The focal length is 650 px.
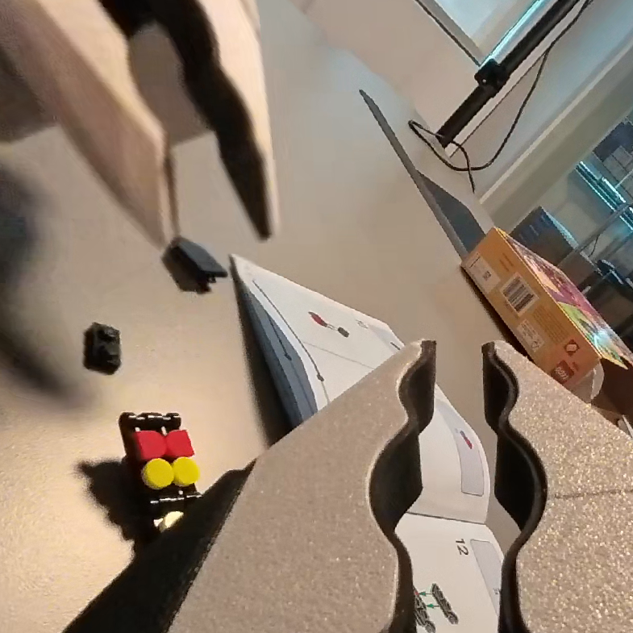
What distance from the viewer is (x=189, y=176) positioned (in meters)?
0.35

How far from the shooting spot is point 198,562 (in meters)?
0.08

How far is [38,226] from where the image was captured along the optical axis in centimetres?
24.8

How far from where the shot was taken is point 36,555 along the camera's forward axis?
0.16 metres

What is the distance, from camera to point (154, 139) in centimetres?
18.6

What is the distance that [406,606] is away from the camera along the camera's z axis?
0.07 m

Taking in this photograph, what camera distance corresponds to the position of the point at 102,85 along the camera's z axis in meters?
0.18

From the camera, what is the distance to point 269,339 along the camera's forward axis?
0.887ft

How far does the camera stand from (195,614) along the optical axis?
75 millimetres
